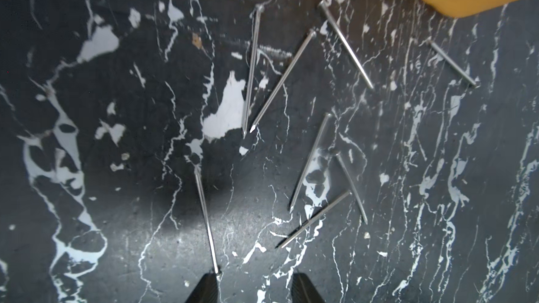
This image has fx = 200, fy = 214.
lateral delta fingertips to the loose nails at pixel (309, 161)
Give it in centimeters.
Answer:
3.9 right
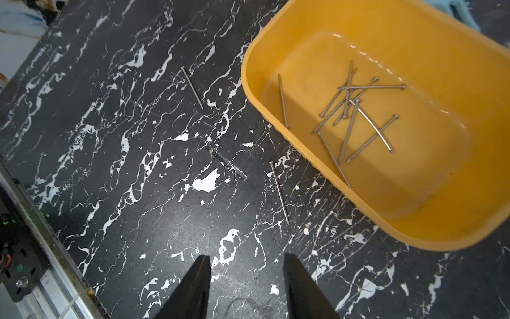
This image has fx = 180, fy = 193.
lateral delta fingertips to the storage box at pixel (455, 55)
Give it in centimeters.
Answer:
19.0 right
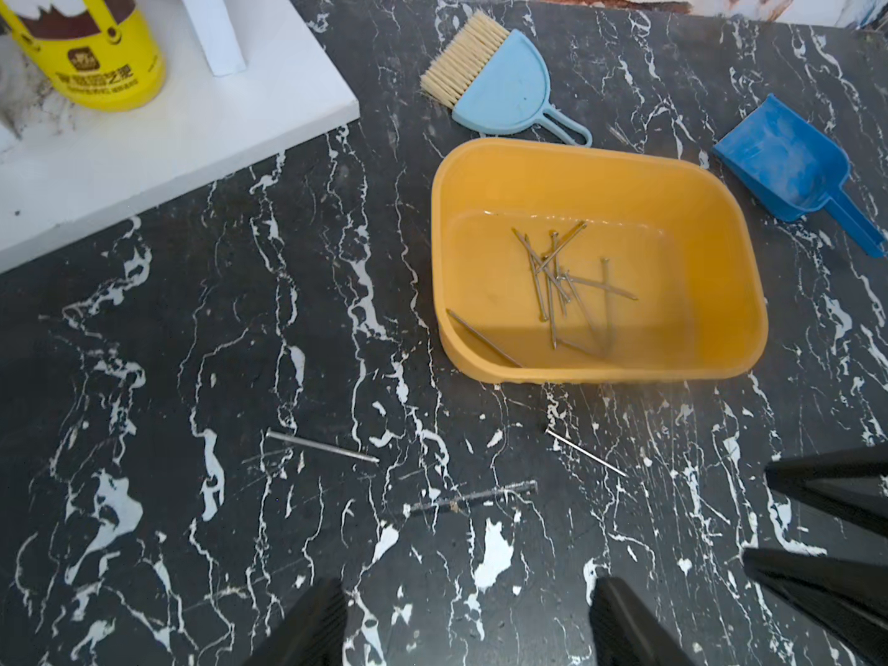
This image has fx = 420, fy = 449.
lateral delta fingertips to the yellow bottle
Give it in centimeters.
Answer:
23.4 left
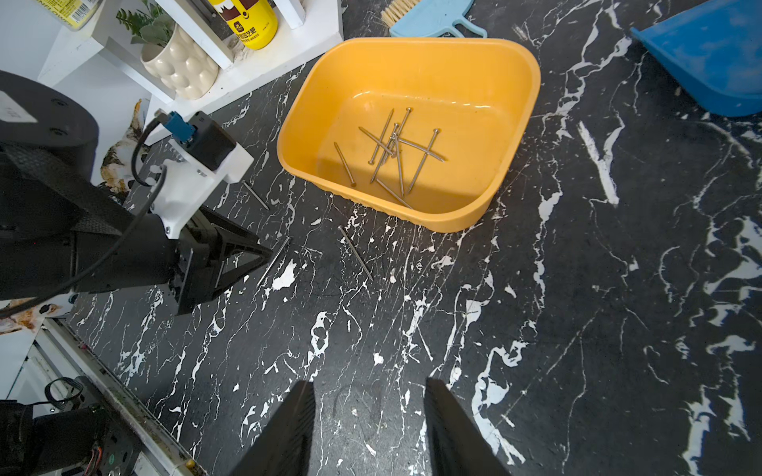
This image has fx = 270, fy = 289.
lateral delta fingertips to the shallow yellow-orange plastic storage box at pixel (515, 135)
Give it in centimeters.
Answer:
10.9 right
